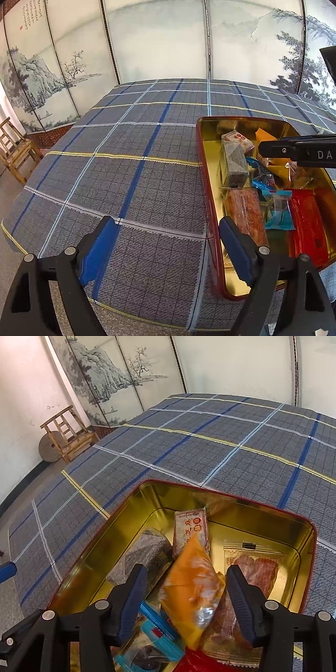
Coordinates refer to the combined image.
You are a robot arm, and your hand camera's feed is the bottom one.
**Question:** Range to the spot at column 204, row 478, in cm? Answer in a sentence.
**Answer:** Along the camera's viewing axis, the spot at column 204, row 478 is 25.1 centimetres out.

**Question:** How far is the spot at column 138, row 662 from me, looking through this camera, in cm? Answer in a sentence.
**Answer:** The distance from the camera to the spot at column 138, row 662 is 10.2 centimetres.

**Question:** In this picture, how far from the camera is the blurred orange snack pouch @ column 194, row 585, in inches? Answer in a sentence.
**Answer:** Measured from the camera, the blurred orange snack pouch @ column 194, row 585 is 4.6 inches away.

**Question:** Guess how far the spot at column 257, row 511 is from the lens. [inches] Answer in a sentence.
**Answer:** Measured from the camera, the spot at column 257, row 511 is 5.7 inches away.

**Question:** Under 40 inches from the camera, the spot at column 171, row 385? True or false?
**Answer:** True.

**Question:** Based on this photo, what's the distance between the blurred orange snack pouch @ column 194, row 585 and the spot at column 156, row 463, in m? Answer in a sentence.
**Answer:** Measured point to point, the blurred orange snack pouch @ column 194, row 585 and the spot at column 156, row 463 are 0.231 metres apart.

